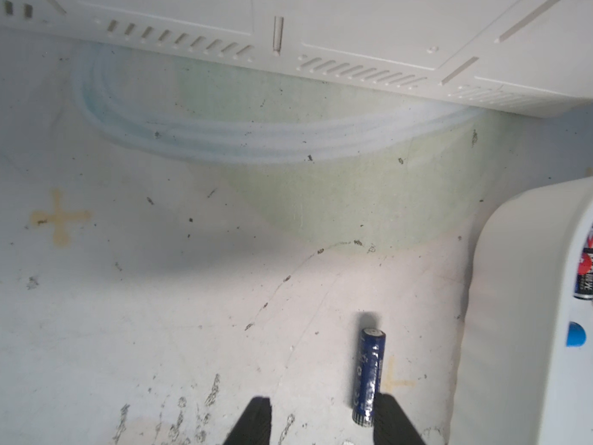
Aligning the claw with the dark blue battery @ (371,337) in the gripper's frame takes 26 mm to the right and 26 mm down.
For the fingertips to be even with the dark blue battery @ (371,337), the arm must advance 50 mm.
